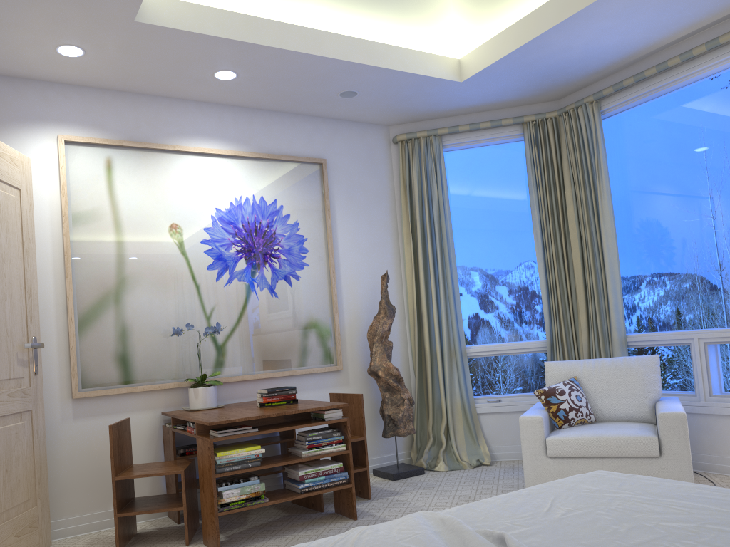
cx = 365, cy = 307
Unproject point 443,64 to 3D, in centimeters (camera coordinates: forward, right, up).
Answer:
(393, 49, 151)

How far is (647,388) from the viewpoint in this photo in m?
3.48

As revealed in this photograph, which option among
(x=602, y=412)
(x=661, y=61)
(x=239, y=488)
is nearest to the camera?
(x=239, y=488)

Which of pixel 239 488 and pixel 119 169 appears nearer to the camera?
pixel 239 488

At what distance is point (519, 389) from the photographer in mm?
4461

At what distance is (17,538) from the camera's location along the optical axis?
289cm

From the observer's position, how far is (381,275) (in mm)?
4348

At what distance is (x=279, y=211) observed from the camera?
4172mm

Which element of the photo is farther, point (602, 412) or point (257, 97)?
point (257, 97)

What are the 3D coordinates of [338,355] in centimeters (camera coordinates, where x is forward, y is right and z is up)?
(429, -18, -32)

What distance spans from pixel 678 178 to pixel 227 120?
9.25 feet

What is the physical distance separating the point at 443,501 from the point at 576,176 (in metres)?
2.34

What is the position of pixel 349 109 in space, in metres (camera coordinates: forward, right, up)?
(4.31, -0.10, 1.35)

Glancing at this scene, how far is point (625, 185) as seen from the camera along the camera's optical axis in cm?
412

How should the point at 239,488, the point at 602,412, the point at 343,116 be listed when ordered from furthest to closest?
the point at 343,116 > the point at 602,412 > the point at 239,488

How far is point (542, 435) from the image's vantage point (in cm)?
329

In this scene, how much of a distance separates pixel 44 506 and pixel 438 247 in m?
2.90

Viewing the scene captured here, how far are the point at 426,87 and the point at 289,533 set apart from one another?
2801 millimetres

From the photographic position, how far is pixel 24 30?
297 cm

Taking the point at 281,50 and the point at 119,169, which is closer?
the point at 281,50

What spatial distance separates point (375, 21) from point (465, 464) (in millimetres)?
2884

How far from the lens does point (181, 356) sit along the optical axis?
12.3 ft

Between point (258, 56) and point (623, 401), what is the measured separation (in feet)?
9.05
